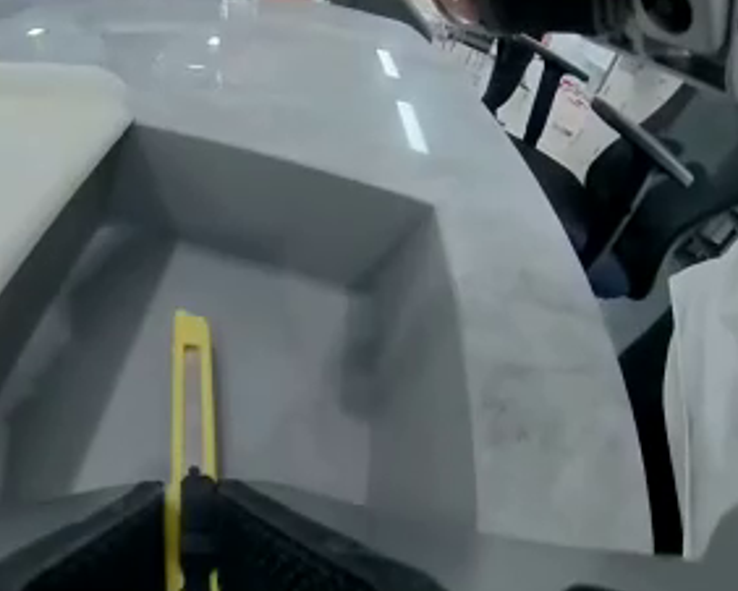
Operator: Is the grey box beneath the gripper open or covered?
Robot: The grey box is open at the top.
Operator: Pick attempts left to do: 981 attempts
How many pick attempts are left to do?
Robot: 981 attempts
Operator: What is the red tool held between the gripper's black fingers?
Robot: The tool in the gripper is yellow, not red, and it looks like a utility knife.
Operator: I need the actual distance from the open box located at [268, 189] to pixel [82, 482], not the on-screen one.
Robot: The open box located at [268, 189] and pixel [82, 482] are 12.6 centimeters apart.
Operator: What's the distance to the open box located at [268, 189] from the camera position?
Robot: In this image, the depth of the open box located at [268, 189] is roughly 15.0 centimeters.
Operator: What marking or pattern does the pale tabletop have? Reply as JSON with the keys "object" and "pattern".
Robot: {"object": "tabletop", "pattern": "faint grey marbled smudges"}
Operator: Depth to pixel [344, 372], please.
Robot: The camera's distance to pixel [344, 372] comes out to 15.7 centimeters.
